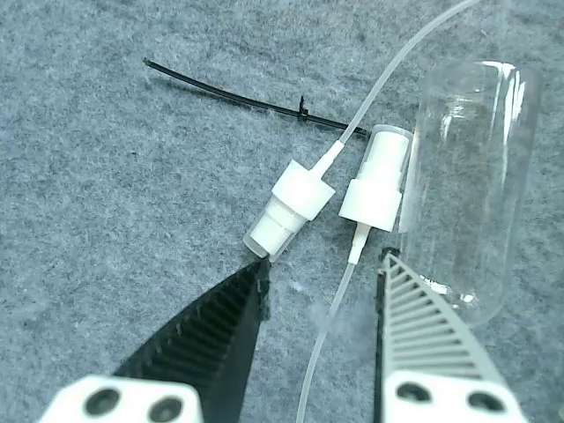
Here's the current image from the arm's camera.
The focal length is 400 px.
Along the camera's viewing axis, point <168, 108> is 18.8 centimeters out.
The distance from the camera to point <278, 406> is 18.2 centimeters.
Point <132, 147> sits 19.0 centimeters from the camera.
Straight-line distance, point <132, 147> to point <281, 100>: 7.4 centimeters.
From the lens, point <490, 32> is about 17.2 centimeters away.
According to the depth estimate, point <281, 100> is 18.2 centimeters from the camera.
